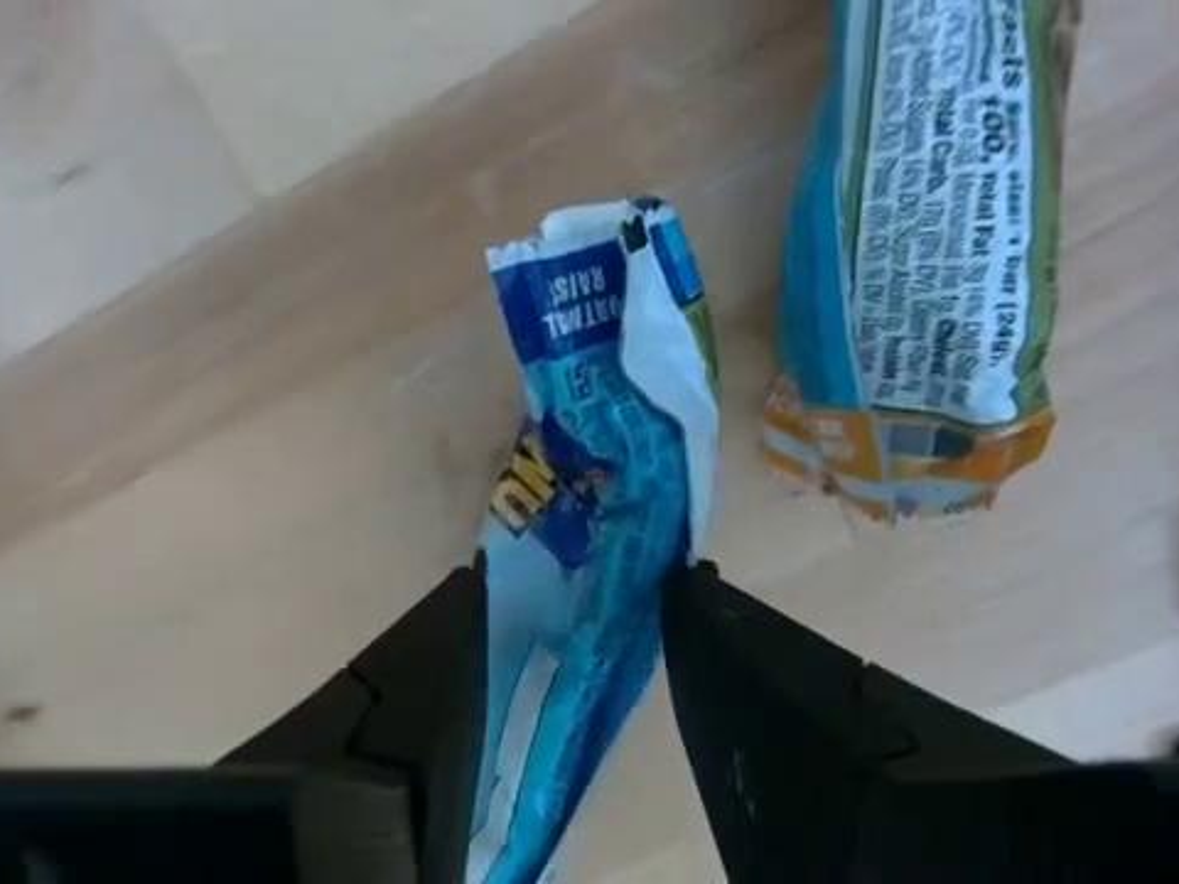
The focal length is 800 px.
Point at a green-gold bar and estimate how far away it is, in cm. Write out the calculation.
Pixel: (924, 246)
Endpoints: (784, 250), (1057, 264)
Span in the image = sqrt((1057 - 784)^2 + (264 - 250)^2) = 273 px
True span ≈ 3.2 cm
Depth = focal length * true span / span in the image = 800 * 3.2 / 273 = 9.4 cm
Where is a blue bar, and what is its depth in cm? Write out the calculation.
Pixel: (593, 502)
Endpoints: (587, 791), (609, 202)
Span in the image = sqrt((609 - 587)^2 + (791 - 202)^2) = 589 px
True span ≈ 7.7 cm
Depth = focal length * true span / span in the image = 800 * 7.7 / 589 = 10.5 cm
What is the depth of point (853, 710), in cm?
6.6
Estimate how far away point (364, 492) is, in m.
0.136
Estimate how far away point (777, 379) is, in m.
0.125
